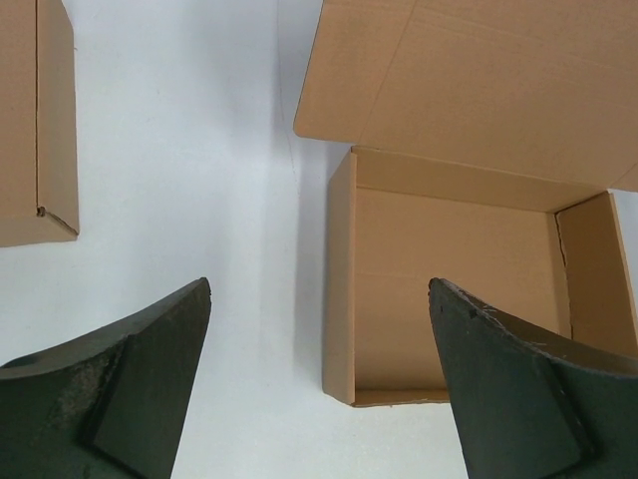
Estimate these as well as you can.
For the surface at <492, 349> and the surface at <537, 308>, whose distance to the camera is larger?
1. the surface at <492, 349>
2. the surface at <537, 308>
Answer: 2. the surface at <537, 308>
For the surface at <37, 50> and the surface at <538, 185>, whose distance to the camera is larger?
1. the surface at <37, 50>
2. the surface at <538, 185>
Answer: 2. the surface at <538, 185>
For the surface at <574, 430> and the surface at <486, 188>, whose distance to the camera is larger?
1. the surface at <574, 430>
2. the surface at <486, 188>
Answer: 2. the surface at <486, 188>
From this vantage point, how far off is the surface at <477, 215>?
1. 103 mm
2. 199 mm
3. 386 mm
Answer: 3. 386 mm
